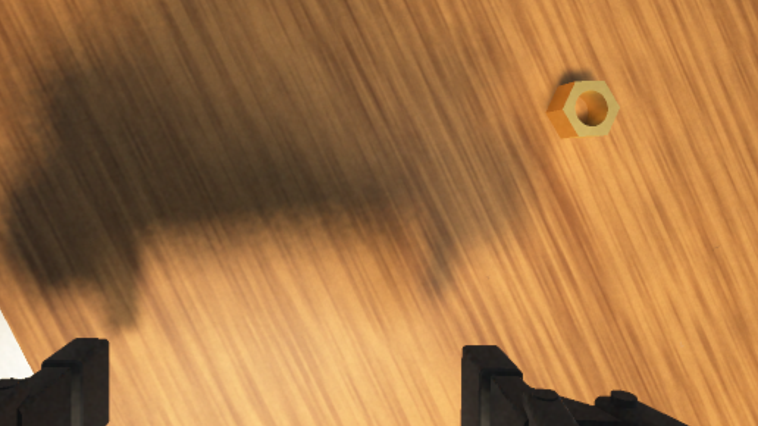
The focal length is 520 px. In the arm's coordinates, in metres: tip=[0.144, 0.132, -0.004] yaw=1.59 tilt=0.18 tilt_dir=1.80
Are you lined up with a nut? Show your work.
Nut: at (595, 105)
Going straight down, the gripper lands at: (271, 337)
Error right in the image ≈ 0.116 m
Error up in the image ≈ 0.081 m
Image right, in the arm's axes = (cos(yaw), sin(yaw)) = (cos(1.59), sin(1.59)) = (-0.019, 1.000)
Image up, in the arm's axes = (-sin(yaw), cos(yaw)) = (-1.000, -0.019)
Move = error right × image right + error up × image up = 0.116 × (-0.019, 1.000) + 0.081 × (-1.000, -0.019) = (-0.083, 0.114) m
New position = tip + move = (0.144, 0.132) + (-0.083, 0.114) = (0.061, 0.246) m
Length of the move = √((-0.083)² + 0.114²) = 0.141 m
Lined up (within 0.02 m)? 0.141 ≥ 0.02, so no
